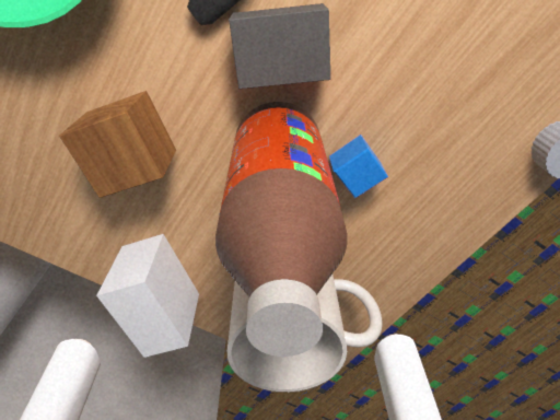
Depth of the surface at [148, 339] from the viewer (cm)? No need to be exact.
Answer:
The depth is 34 cm.
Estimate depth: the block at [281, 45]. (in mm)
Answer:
Somewhere near 253 mm.
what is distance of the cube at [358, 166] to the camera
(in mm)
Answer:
302 mm or so.
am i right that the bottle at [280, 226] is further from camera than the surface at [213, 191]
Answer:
No.
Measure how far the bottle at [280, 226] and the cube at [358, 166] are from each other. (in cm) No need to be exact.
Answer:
About 14 cm.
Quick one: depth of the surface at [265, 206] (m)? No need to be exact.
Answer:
Looks like 0.19 m.
